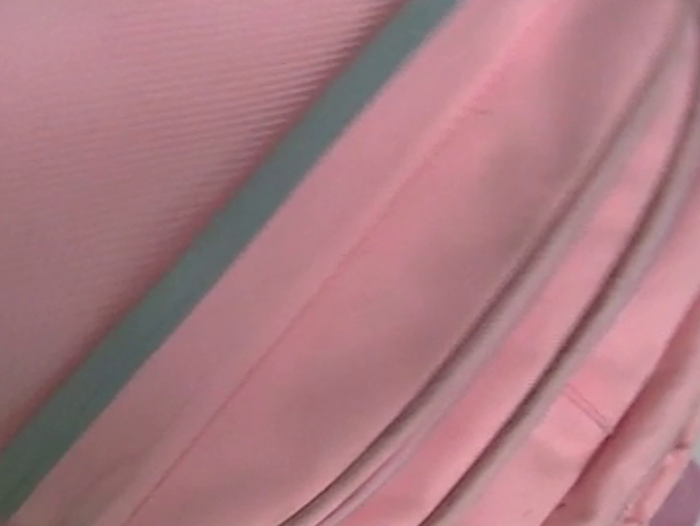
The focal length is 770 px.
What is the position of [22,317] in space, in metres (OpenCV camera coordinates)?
(-0.067, 0.011, 0.152)

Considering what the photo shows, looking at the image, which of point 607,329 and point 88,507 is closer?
point 88,507

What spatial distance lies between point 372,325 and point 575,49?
83 mm

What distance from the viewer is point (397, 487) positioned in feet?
0.58

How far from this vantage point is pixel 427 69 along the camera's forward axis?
179 mm

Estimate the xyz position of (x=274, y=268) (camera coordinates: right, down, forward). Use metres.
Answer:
(-0.016, 0.001, 0.163)

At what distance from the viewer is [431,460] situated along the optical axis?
17.8 centimetres

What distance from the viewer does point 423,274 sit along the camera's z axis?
0.17 m

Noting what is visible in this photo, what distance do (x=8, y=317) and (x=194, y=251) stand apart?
0.04m

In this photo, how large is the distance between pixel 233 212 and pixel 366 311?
3.6 cm

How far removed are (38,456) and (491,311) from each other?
10.2cm

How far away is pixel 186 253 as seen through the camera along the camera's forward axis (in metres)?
0.16

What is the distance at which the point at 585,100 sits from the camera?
0.19 meters

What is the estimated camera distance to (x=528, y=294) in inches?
7.10

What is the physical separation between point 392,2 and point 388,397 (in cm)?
9.2

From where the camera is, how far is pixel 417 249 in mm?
175

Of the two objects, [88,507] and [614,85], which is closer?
[88,507]

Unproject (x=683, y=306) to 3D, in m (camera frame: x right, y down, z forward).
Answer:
(0.091, 0.012, 0.218)

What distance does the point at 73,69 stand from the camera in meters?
0.16
